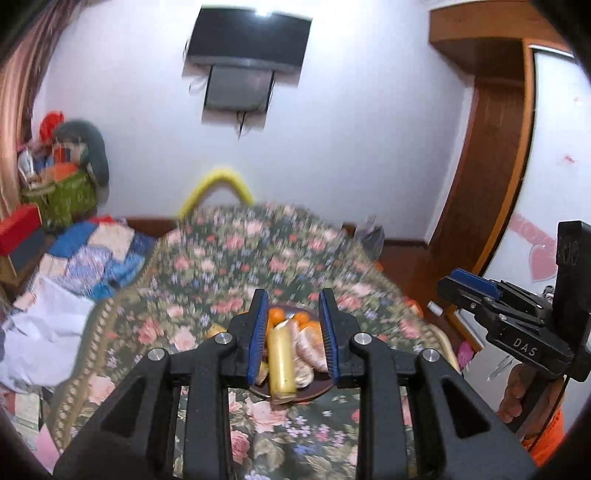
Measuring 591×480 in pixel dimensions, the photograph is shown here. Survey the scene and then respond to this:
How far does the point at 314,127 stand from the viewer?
4.669 ft

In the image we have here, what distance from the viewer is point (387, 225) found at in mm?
2041

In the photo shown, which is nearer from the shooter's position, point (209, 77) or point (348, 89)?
point (209, 77)

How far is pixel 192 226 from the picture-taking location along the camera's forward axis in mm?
688

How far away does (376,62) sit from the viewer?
123.8 centimetres

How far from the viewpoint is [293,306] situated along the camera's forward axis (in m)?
0.41

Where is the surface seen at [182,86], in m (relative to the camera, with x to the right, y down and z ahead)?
(-0.714, -0.954, 1.057)

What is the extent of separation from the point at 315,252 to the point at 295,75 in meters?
1.22

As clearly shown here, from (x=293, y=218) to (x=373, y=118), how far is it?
4.037 feet

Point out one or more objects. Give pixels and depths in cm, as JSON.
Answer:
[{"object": "banana", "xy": [281, 360], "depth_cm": 26.6}]

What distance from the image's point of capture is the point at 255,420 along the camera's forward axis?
0.723 ft

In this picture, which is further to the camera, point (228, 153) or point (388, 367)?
point (228, 153)

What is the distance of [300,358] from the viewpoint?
0.957 ft

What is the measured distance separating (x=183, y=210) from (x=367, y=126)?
147.1cm

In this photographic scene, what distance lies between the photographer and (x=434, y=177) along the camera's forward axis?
74.49 inches

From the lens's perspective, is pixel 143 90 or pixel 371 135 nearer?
pixel 143 90

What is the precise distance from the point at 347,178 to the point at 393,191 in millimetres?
504

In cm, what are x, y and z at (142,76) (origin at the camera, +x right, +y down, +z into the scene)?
(-99.1, -104.2, 91.9)
